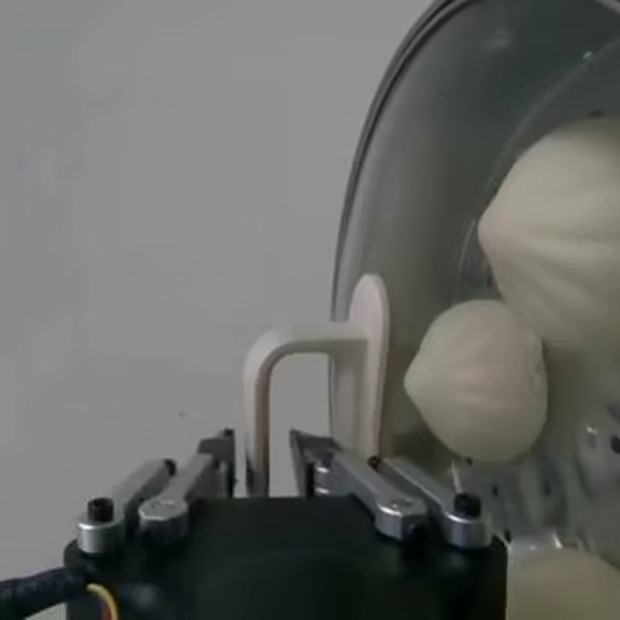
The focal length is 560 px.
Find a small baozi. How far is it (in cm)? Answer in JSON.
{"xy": [475, 379], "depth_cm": 23.9}
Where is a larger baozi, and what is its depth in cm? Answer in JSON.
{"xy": [605, 231], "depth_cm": 15.6}
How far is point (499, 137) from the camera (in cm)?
24.4
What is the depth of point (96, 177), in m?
0.472
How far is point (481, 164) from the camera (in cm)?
25.8
